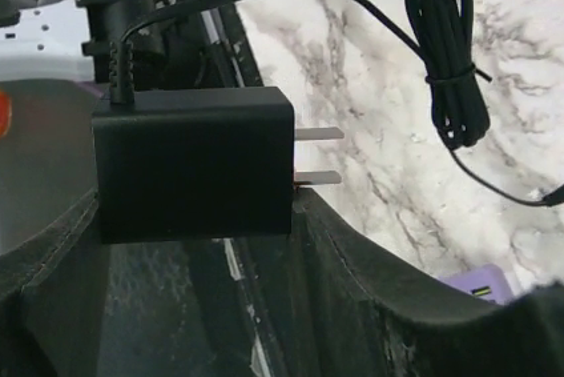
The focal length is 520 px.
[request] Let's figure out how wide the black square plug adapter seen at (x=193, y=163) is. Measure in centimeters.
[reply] 4.7 cm
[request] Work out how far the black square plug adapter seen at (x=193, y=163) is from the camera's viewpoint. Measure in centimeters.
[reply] 12.5 cm
